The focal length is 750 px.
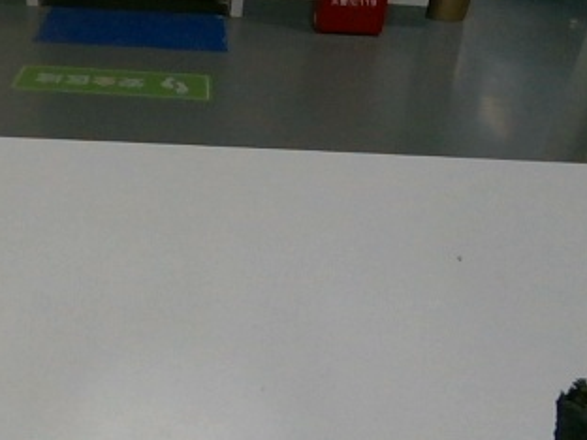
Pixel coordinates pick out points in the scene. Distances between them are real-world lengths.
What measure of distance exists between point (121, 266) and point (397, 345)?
0.651 ft

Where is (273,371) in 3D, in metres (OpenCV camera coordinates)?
(-0.012, 0.090, 0.446)

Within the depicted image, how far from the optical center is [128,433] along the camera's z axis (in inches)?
14.98

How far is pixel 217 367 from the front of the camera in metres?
0.442

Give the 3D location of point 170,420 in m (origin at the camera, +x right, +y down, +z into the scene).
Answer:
(-0.066, 0.108, 0.395)

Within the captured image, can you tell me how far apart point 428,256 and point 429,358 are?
131mm

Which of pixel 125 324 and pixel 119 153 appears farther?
pixel 119 153

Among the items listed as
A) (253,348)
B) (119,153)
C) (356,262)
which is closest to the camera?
(253,348)

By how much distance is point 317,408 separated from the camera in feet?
1.384

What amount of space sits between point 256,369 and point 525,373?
0.167 meters

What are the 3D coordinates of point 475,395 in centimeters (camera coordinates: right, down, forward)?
(10.5, 10.3, 45.6)

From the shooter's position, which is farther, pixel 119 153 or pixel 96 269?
pixel 119 153

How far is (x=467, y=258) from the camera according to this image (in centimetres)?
60.5

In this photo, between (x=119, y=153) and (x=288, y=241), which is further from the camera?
(x=119, y=153)

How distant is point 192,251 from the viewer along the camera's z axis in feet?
1.840

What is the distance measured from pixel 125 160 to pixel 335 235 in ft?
0.700

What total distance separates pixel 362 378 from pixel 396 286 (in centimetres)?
11.4

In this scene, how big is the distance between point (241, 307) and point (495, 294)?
0.188 m

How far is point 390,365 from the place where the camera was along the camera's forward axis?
47.0cm

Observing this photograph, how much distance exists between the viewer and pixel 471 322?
528 mm

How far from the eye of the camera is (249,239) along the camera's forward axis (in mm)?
585

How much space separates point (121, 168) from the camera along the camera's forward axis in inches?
26.37

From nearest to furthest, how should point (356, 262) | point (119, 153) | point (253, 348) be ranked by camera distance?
point (253, 348) → point (356, 262) → point (119, 153)
